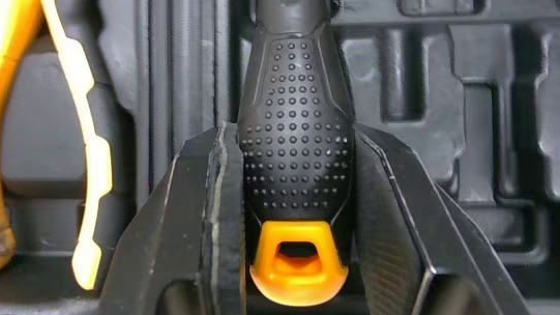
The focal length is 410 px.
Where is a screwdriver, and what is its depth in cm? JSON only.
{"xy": [296, 109], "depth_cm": 8.3}
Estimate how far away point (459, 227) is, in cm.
6.1
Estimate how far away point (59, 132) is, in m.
0.120
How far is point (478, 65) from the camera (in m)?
0.111
